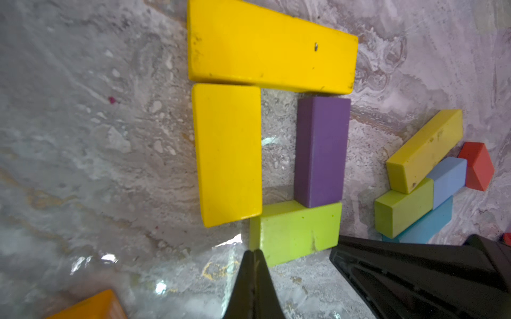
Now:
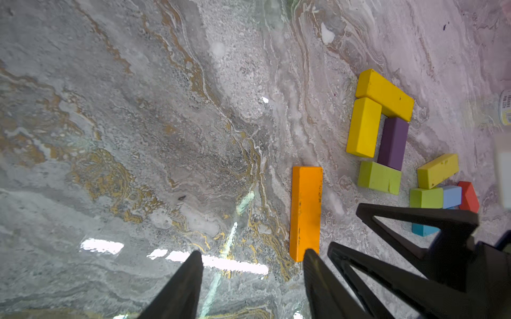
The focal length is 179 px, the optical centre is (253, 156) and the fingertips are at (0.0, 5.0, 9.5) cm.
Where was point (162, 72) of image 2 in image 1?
out of view
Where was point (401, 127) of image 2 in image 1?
[330, 111]
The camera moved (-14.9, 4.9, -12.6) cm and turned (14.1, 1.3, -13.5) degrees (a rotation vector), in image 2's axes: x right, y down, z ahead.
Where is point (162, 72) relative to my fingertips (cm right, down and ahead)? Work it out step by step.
Match in image 1: out of view, so can't triangulate
Estimated depth ≈ 13.5 cm
Right of the camera ≈ -6.9 cm
Down from the camera ≈ -5.9 cm
Offset = (right, down, depth) − fingertips = (-6.9, -5.9, 13.5) − (0.0, 5.0, 9.5) = (-6.9, -10.9, 4.0) cm
Between the fingers? no
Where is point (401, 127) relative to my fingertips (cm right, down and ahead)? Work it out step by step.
Match in image 1: (330, 111)
Lens distortion: small
Without the rotation = (330, 111) rotated by (-14.1, -1.3, 13.5) degrees = (327, 174)
Shift in x = 327 − 401 = -74 px
Pixels from centre = 327 − 253 = 74 px
Depth = (focal length × move right − pixels from centre × move ahead) / shift = (179 × (-14.9) − 74 × (-12.6)) / (-74) = (-2667.1 − (-932.4)) / (-74) = -1734.7 / (-74) = 23.4 cm
Right of the camera = (x − centre x) × depth / focal length = (401 − 253) × 23.4 / 179 = 19.3 cm
Down from the camera = (y − centre y) × depth / focal length = (127 − 156) × 23.4 / 179 = -3.8 cm
Offset = (right, down, depth) − fingertips = (19.3, -3.8, 23.4) − (0.0, 5.0, 9.5) = (19.3, -8.8, 13.9) cm
Between the fingers? no
